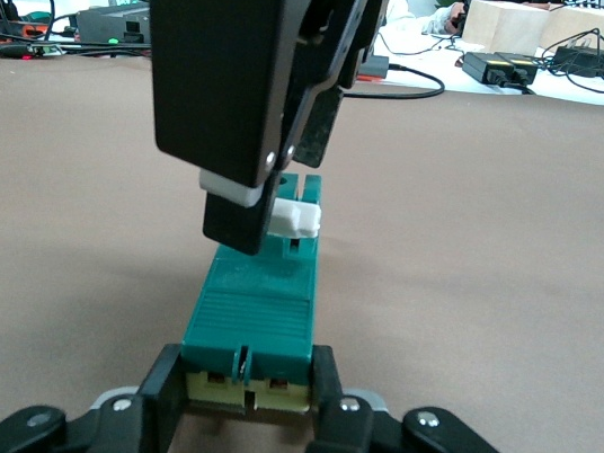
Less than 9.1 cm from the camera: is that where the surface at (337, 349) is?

No.

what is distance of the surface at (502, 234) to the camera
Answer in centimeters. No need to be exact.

Roughly 27 cm from the viewpoint.

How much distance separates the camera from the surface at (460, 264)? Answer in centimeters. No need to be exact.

Looks like 24 cm.

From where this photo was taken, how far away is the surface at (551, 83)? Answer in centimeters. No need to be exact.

It's 69 cm away.

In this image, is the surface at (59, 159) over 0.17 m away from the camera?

Yes.

